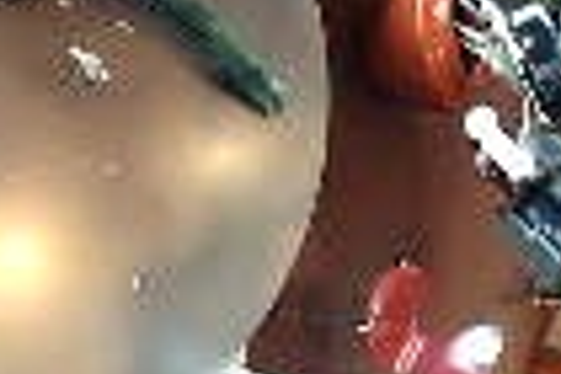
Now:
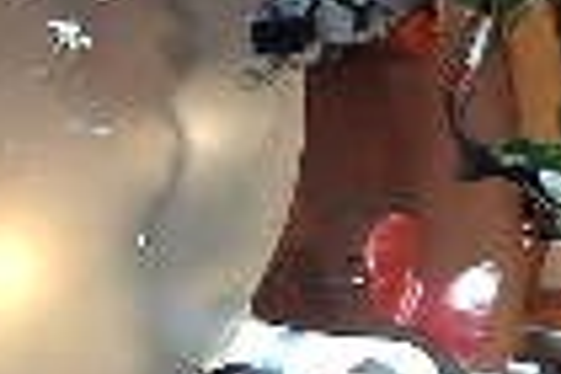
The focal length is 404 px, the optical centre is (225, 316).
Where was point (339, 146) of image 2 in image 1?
[356, 189]
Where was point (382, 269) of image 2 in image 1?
[386, 315]
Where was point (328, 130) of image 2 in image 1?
[346, 173]
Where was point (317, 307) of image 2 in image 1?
[317, 339]
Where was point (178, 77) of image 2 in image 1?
[200, 124]
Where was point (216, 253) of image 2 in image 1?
[215, 299]
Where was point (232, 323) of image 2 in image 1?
[223, 366]
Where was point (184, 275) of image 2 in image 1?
[179, 319]
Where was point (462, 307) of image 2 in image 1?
[462, 367]
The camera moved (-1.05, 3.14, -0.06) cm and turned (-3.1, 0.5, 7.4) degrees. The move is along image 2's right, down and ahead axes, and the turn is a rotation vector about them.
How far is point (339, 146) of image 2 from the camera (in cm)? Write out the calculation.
In image 1: (356, 189)
Lens distortion: too large to triangulate
Depth by eye ~ 186.2 cm
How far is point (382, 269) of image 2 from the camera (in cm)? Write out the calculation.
In image 1: (386, 315)
Lens distortion: too large to triangulate
Depth by eye ~ 150.3 cm
